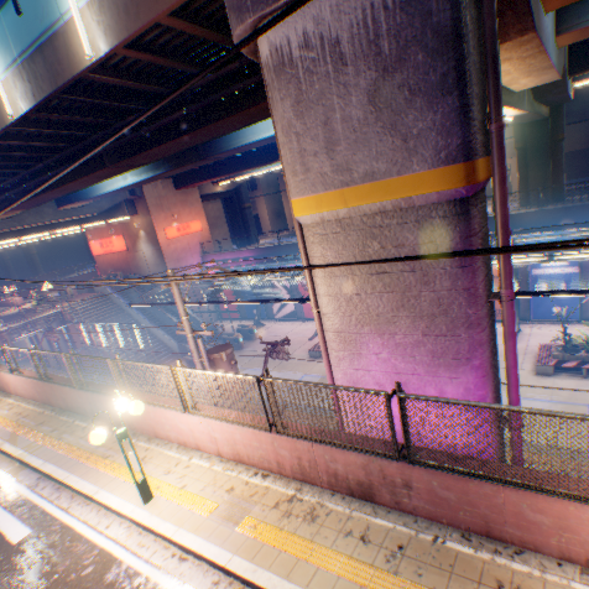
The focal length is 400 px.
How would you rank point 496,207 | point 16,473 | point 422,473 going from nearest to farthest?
1. point 422,473
2. point 496,207
3. point 16,473

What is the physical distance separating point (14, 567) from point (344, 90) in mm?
10210

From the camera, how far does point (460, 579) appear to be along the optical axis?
4996mm

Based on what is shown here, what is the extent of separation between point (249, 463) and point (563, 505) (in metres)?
5.56

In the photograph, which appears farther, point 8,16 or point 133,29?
point 8,16

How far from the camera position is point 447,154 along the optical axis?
5.72m

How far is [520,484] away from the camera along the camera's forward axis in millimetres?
4886

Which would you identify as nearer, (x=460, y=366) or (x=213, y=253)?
(x=460, y=366)

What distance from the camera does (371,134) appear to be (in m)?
6.21

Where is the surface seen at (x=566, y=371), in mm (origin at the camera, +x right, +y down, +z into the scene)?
(13603, 3916, 19483)

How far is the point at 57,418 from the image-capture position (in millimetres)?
12693

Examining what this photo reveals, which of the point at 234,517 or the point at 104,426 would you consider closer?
the point at 234,517

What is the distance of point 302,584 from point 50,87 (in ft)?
45.1

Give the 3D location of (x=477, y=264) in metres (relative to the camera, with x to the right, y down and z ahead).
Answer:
(2.86, -0.46, 6.18)

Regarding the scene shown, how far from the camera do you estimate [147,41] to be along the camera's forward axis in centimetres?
1030

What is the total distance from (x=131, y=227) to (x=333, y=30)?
37282 millimetres

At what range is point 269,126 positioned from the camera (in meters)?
18.3

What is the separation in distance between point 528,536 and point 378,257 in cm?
455

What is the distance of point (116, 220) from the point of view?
1458 inches

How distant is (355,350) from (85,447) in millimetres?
7936

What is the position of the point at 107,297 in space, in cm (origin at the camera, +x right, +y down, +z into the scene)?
(-1760, 40, 3750)

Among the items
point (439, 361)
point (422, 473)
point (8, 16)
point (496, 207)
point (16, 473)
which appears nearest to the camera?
point (422, 473)

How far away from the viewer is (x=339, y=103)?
20.8 ft
